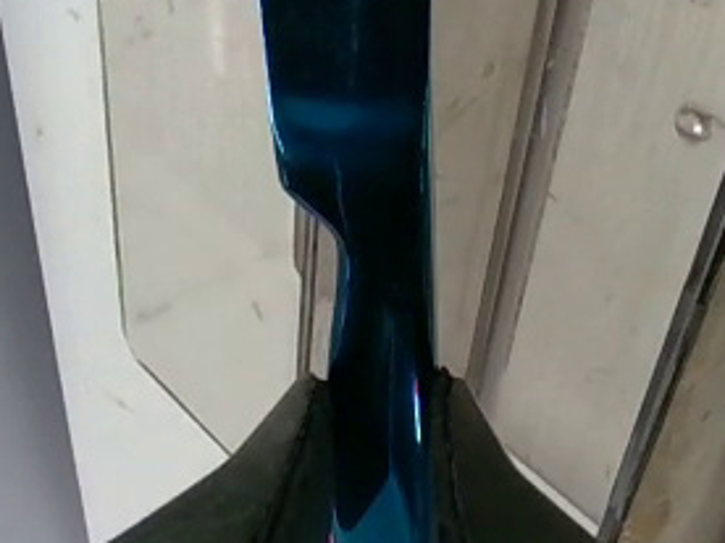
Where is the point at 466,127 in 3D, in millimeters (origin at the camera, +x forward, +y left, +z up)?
(215, -22, 30)

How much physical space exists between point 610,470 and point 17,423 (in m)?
0.418

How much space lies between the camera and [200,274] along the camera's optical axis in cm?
30.1

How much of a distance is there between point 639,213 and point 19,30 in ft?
1.003

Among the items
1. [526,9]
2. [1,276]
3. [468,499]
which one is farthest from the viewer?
[1,276]

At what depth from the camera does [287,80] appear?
11.6cm

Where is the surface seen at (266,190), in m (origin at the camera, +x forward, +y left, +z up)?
(0.304, 0.028, 0.024)

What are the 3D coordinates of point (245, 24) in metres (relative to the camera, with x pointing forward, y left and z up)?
(0.268, 0.030, 0.063)

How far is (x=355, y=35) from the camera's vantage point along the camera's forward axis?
11.3 cm

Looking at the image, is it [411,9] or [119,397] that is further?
[119,397]

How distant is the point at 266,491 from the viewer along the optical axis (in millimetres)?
100

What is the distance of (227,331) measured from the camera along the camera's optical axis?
30.3 centimetres

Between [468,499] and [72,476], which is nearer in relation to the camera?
[468,499]

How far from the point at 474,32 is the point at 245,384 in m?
0.130

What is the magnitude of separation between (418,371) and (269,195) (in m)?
0.177

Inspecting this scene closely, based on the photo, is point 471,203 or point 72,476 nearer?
point 471,203

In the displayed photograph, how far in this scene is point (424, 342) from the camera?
13.4 centimetres

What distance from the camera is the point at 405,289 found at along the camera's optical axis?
130mm

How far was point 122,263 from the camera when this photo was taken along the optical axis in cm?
27.7

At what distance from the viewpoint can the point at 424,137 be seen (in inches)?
4.74

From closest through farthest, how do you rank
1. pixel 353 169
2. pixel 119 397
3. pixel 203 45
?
pixel 353 169 → pixel 203 45 → pixel 119 397

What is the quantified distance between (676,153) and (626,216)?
2.0 cm

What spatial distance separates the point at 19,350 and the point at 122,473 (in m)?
0.089
